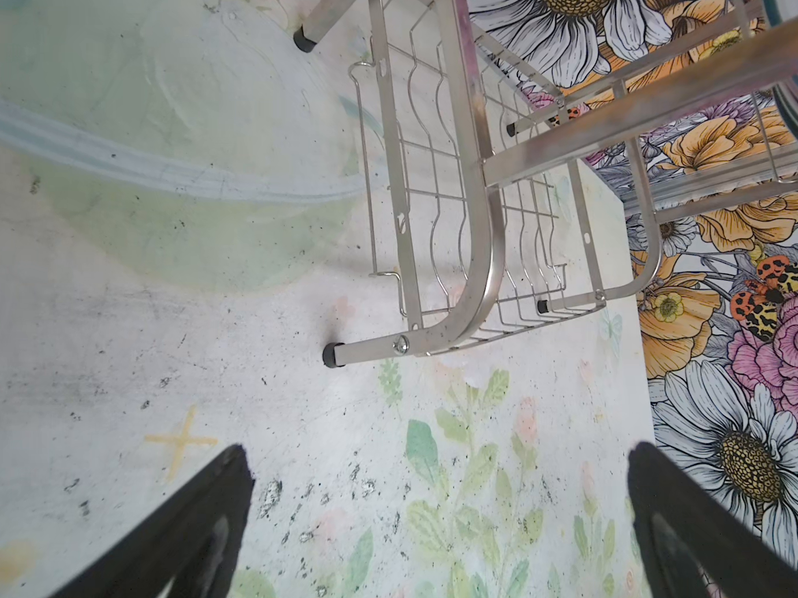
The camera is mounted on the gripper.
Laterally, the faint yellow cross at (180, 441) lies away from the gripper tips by 13.3 cm left.
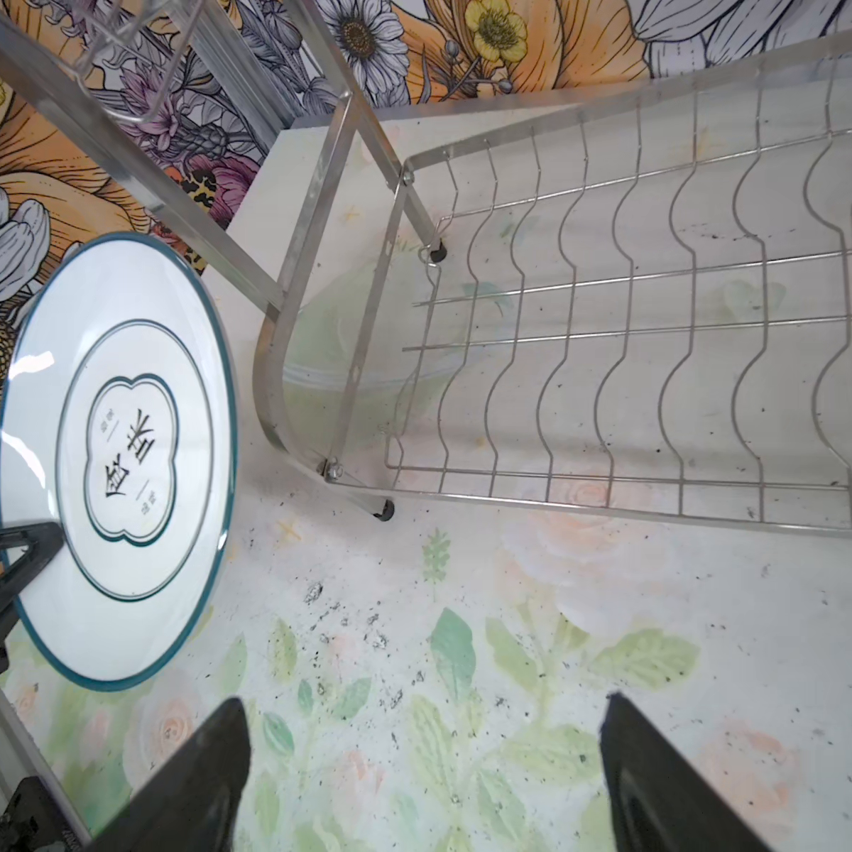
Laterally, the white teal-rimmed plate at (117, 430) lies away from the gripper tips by 16.0 cm left.
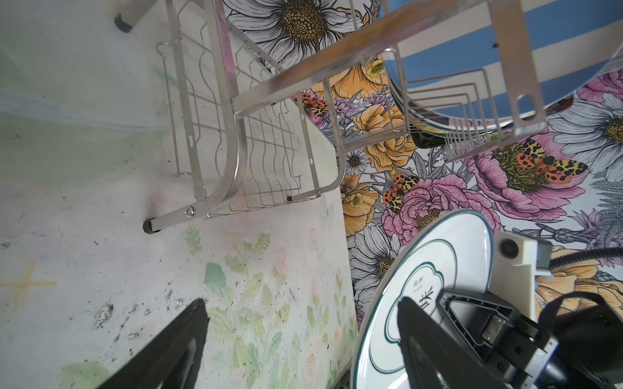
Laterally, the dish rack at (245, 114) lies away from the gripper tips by 4.8 cm left.
